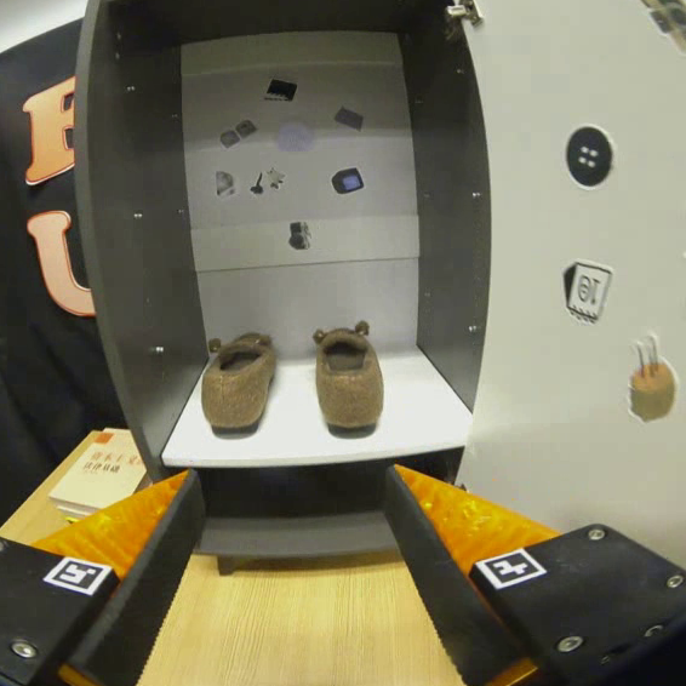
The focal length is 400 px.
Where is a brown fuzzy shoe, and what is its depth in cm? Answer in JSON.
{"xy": [352, 392], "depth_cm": 38.1}
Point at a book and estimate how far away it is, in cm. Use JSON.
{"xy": [103, 476], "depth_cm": 55.6}
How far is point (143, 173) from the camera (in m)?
0.37
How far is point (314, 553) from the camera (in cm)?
39.9
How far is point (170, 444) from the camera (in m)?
0.38
